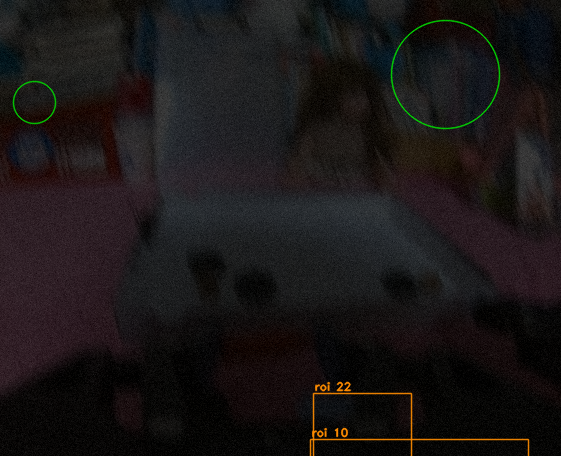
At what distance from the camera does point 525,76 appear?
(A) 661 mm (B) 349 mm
A
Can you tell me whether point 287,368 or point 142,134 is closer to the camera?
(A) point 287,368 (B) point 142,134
A
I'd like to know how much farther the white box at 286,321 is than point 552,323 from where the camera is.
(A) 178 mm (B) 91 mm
B
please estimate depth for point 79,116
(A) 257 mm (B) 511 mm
B
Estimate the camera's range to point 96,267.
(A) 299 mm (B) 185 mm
A
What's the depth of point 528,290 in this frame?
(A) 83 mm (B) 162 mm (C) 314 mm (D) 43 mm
C
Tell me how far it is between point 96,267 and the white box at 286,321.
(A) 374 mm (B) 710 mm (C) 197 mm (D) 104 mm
C
